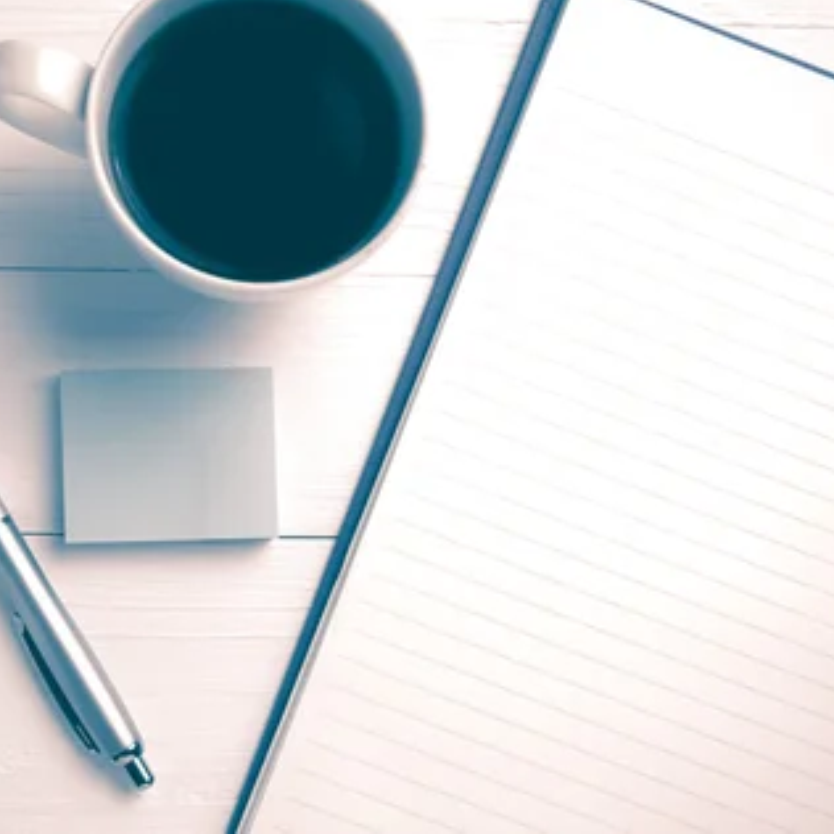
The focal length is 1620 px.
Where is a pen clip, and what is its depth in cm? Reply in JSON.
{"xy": [54, 684], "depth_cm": 44.9}
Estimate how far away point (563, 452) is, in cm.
45.6
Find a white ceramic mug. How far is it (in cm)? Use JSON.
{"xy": [93, 91], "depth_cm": 38.7}
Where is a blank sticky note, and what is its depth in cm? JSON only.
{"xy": [167, 455], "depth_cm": 45.2}
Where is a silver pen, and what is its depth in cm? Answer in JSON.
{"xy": [22, 587], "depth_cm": 44.7}
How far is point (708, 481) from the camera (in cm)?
45.7
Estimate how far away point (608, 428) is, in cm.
45.7
